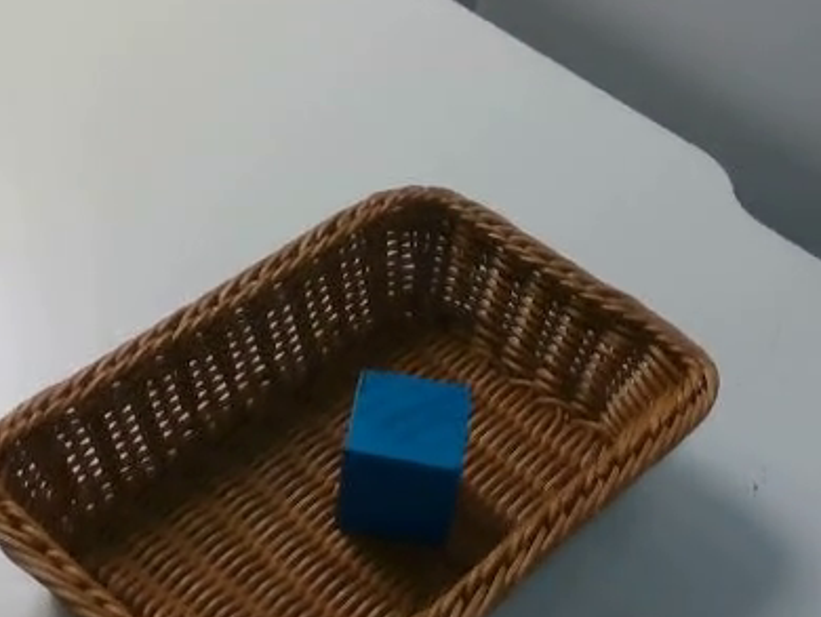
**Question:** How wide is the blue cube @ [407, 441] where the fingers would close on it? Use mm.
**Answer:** 49 mm wide.

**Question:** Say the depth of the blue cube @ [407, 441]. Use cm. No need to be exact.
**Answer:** It's 53 cm away.

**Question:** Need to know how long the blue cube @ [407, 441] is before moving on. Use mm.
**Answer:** Estimated 72 mm.

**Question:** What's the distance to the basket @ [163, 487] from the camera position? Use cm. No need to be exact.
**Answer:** I'd estimate 58 cm.

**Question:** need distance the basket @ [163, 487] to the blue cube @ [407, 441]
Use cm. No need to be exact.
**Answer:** approx 12 cm

